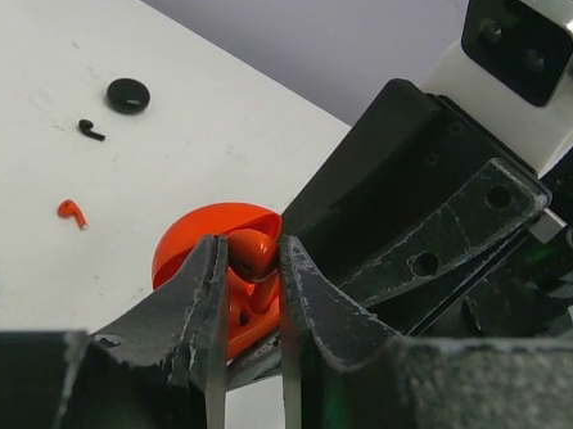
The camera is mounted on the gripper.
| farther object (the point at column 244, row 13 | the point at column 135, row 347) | The point at column 244, row 13 |
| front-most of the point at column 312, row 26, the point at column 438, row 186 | The point at column 438, row 186 |
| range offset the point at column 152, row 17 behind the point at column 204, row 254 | 57.6 cm |
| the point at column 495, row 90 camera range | 19.1 cm |
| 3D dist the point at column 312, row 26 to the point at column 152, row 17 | 23.1 cm |
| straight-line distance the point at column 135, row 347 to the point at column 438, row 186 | 15.1 cm |
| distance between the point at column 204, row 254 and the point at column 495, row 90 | 13.2 cm |
